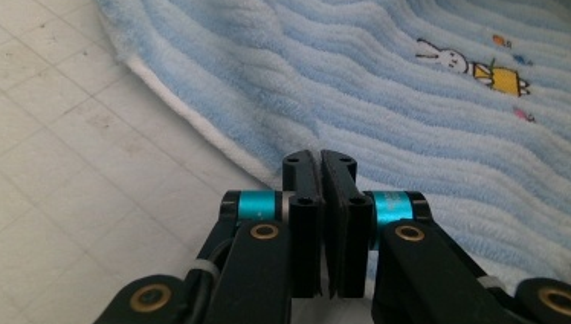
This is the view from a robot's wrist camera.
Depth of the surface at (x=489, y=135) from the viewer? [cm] Around 13.7 centimeters.
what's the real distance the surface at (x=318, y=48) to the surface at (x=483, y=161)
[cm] Around 8.4 centimeters.
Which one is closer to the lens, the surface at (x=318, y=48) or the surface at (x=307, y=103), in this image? The surface at (x=307, y=103).
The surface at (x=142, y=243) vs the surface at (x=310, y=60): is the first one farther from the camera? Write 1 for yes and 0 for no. 0
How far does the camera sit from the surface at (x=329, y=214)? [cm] Around 8.4 centimeters.
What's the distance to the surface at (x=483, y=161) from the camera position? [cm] Around 12.5 centimeters.
